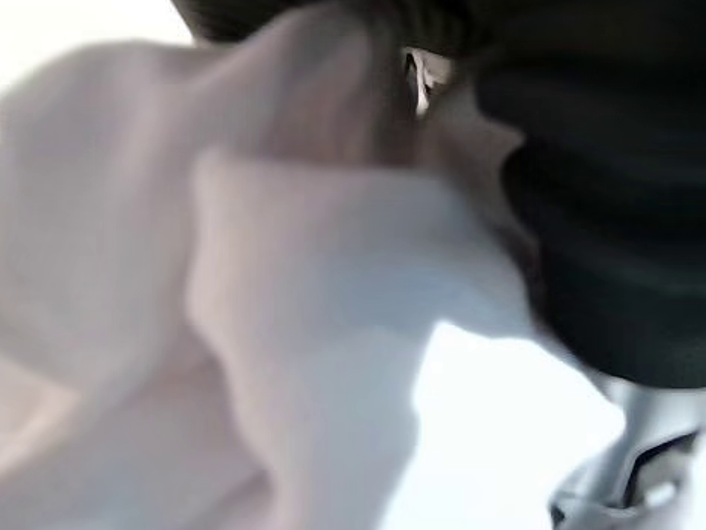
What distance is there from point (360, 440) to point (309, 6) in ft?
0.28

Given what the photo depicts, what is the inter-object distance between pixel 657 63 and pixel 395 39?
0.05 meters

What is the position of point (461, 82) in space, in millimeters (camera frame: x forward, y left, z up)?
(100, -22, 36)

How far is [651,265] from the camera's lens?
0.250 feet

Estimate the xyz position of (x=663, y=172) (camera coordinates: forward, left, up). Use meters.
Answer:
(0.068, -0.044, 0.013)

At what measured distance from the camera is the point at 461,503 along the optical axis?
0.266 feet

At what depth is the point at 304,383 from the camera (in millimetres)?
92

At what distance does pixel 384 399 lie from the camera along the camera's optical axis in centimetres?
8.9

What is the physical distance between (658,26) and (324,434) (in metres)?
0.08

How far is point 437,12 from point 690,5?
41 millimetres

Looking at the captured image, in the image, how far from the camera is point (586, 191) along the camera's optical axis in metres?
0.08

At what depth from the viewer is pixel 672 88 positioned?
0.07 metres

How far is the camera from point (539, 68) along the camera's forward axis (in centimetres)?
7.9

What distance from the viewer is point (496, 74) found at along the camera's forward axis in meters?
0.08

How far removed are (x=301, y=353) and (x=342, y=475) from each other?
0.081 feet

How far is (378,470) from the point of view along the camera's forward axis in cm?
8.5

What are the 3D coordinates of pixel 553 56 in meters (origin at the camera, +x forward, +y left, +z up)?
(0.076, -0.031, 0.032)
